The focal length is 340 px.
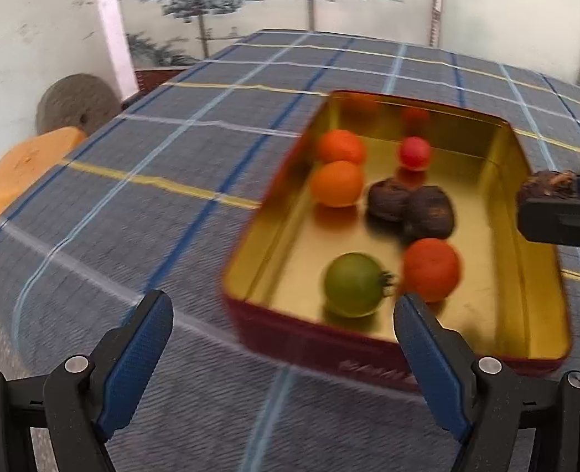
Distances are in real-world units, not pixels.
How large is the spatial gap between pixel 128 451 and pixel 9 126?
1.549 meters

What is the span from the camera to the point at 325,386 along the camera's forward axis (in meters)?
0.166

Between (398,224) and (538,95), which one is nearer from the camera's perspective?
(398,224)

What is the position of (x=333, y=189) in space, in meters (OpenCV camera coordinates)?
(0.031, -0.032, 0.237)

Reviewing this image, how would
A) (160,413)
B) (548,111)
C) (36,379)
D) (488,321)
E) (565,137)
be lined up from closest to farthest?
(36,379) → (160,413) → (488,321) → (565,137) → (548,111)

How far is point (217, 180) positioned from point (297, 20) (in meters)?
1.103

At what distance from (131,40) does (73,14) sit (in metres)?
0.350

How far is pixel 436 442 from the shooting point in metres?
0.138

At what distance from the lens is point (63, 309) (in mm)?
199

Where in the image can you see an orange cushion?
(26, 171)

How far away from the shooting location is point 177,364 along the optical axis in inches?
6.93

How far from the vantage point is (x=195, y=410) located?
158 mm

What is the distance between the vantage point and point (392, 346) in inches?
5.06

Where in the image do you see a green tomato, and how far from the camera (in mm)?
(355, 285), 172 mm

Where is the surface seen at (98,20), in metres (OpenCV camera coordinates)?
(-0.972, -1.063, 1.258)

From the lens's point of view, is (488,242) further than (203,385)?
Yes

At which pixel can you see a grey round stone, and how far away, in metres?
[76, 104], 1.255 metres

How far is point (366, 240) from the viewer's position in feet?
0.770

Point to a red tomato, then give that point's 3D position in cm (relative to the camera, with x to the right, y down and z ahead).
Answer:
(414, 153), at (10.5, -6.7, 26.6)

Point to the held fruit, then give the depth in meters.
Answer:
(549, 188), 0.122 meters

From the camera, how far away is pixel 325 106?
0.281m

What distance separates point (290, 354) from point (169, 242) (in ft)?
0.422
